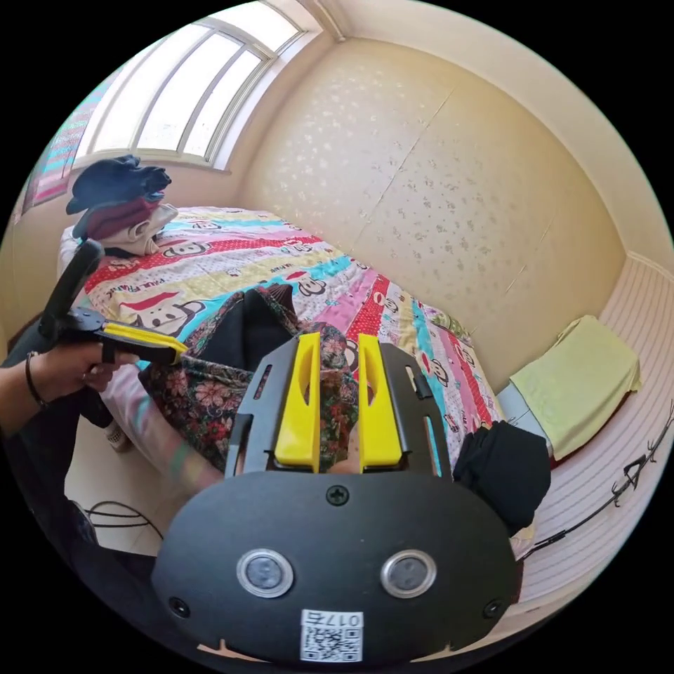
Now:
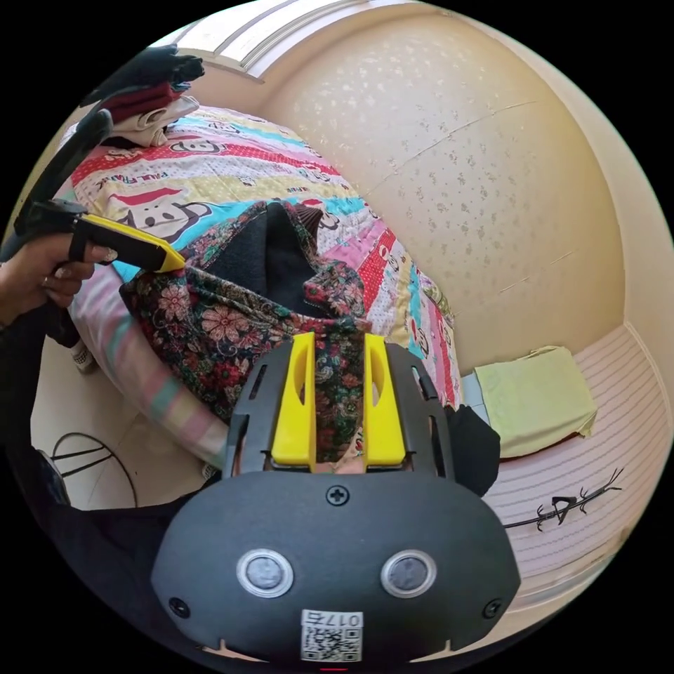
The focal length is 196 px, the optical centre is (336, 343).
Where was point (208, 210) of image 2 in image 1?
[202, 306]
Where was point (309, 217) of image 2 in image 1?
[281, 293]
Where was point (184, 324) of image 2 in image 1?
[185, 398]
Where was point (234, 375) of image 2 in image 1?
[221, 430]
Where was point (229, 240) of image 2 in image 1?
[214, 330]
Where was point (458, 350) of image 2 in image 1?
[484, 367]
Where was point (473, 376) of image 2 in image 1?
[511, 387]
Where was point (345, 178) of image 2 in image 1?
[328, 242]
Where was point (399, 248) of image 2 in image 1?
[395, 290]
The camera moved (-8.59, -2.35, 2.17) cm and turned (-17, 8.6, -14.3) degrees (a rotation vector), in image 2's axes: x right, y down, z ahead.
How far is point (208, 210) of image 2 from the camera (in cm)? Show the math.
Match in image 1: (202, 306)
Lens distortion: too large to triangulate
Depth ≈ 29.8 cm
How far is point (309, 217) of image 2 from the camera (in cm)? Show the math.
Match in image 1: (281, 293)
Lens distortion: too large to triangulate
Depth ≈ 32.4 cm
